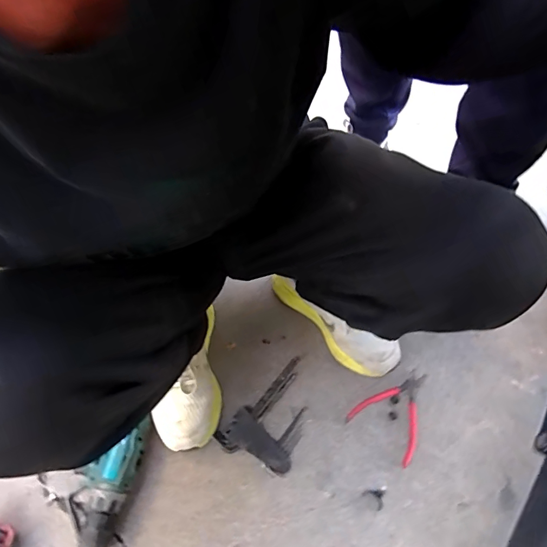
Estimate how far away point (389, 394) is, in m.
0.633
